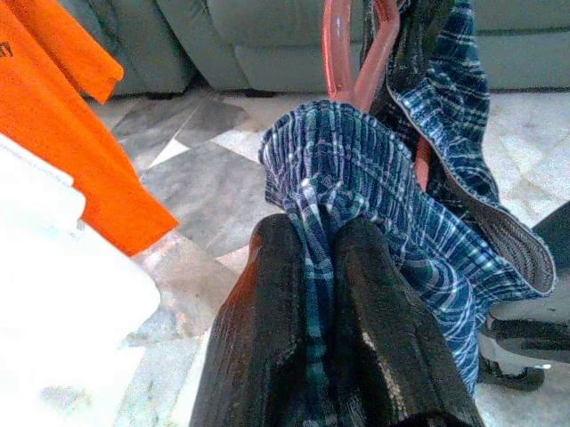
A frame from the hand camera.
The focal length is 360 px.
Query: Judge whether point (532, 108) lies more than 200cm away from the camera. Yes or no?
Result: No.
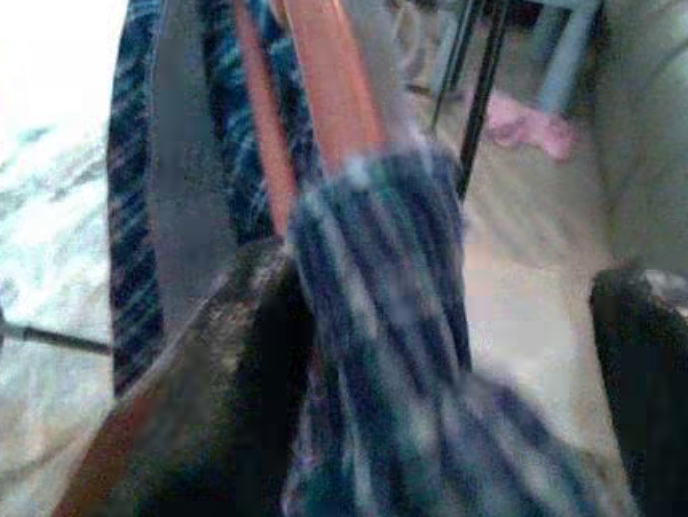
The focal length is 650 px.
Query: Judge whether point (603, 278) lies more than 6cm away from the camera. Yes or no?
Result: Yes.
